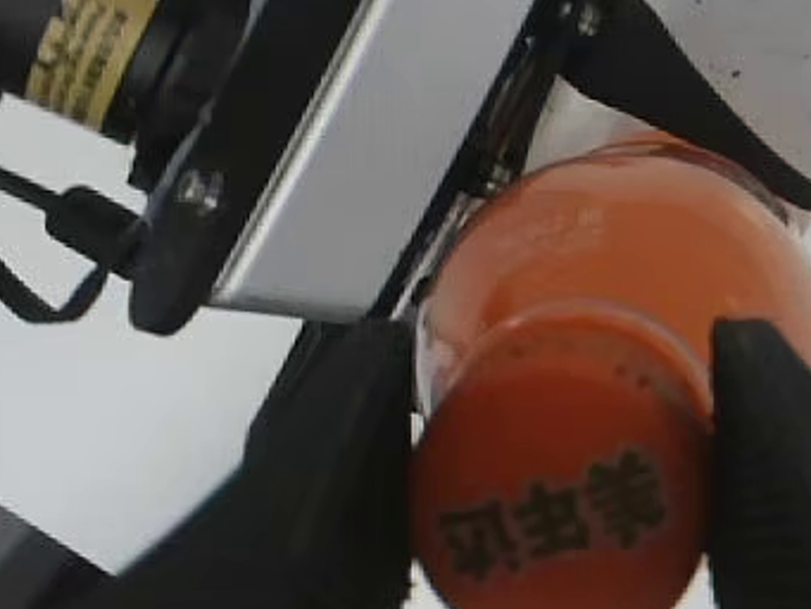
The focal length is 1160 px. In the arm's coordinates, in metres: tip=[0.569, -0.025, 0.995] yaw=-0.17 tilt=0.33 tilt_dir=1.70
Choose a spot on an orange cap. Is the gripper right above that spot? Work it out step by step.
Orange cap: pixel (562, 515)
Spot straight below the gripper: (567, 410)
Error right in the picture ≈ 0.001 m
Error up in the picture ≈ -0.005 m
Picture right, in the arm's axes = (cos(yaw), sin(yaw)) = (cos(-0.17), sin(-0.17)) = (0.986, -0.169)
Picture up, in the arm's axes = (-sin(yaw), cos(yaw)) = (0.169, 0.986)
Move = error right · picture right + error up · picture up = 0.001 · (0.986, -0.169) + (-0.005) · (0.169, 0.986) = (0.000, -0.005) m
Target = tip + move = (0.569, -0.025) + (0.000, -0.005) = (0.569, -0.030) m
Distance to move = √(0.000² + (-0.005)²) = 0.005 m
Lined up (within 0.02 m)? 0.005 < 0.02, so yes
